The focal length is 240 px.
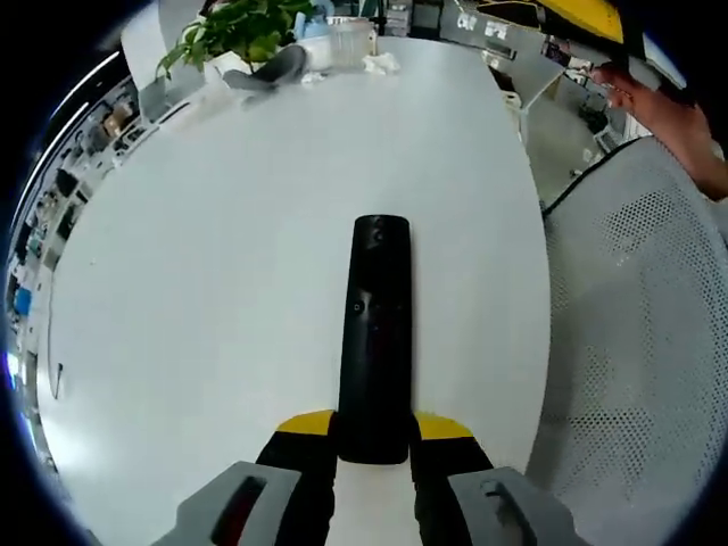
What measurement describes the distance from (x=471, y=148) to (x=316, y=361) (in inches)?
10.06

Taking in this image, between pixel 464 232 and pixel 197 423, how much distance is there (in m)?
0.24

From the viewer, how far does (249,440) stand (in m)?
0.11

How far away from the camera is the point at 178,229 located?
17.6 cm

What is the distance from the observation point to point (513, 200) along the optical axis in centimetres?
18.5

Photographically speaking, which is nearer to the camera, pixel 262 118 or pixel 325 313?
pixel 325 313

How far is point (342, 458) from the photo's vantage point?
0.311ft

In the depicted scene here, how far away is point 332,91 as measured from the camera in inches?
11.09

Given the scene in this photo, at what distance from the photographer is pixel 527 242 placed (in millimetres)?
167

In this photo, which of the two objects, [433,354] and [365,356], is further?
[433,354]

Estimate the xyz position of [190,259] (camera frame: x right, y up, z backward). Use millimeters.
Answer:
(-162, 29, -162)

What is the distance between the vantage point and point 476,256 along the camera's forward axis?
0.16m

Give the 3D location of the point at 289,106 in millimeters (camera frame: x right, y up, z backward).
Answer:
(-133, 285, -265)

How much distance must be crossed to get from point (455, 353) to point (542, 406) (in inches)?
2.99

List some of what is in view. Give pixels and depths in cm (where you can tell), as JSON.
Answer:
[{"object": "white mesh chair", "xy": [648, 341]}, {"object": "potted plant", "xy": [238, 29]}, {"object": "long black remote control", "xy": [375, 330], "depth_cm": 11.4}, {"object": "white table", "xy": [205, 284], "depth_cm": 15.3}]

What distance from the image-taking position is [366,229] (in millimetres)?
130

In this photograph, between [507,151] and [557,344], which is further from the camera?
[507,151]

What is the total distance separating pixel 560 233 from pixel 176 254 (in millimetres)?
354
